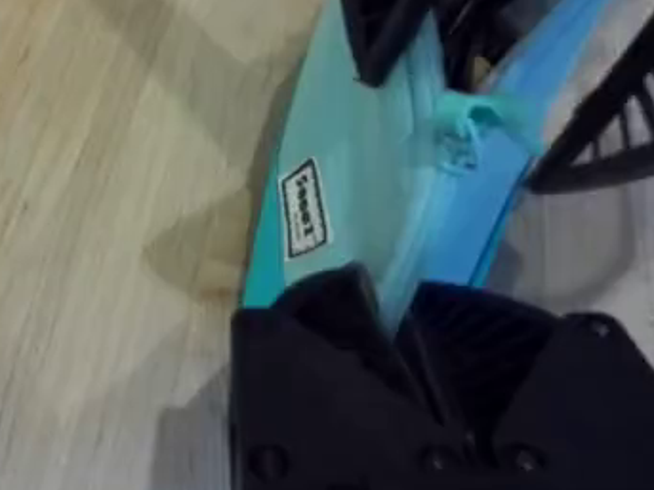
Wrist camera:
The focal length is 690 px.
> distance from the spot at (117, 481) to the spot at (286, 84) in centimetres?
It's about 18.3 cm.
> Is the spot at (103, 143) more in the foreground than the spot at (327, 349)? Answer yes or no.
no
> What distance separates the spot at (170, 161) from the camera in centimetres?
The camera is 27.6 cm from the spot at (170, 161).
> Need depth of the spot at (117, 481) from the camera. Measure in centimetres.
21.6 cm from the camera.
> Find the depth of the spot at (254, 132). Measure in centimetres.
Looks like 29.5 cm.
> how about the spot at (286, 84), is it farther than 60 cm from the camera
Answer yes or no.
no
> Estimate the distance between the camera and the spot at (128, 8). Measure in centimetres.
The spot at (128, 8) sits about 30.7 cm away.
